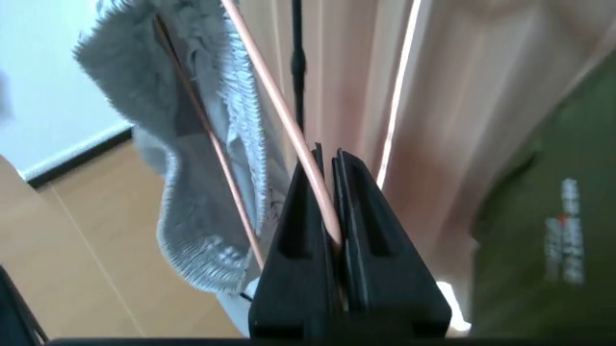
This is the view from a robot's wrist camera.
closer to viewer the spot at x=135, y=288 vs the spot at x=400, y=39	spot at x=400, y=39
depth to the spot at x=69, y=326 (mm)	1113
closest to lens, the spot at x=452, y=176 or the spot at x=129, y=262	spot at x=452, y=176
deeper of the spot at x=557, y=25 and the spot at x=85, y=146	spot at x=85, y=146
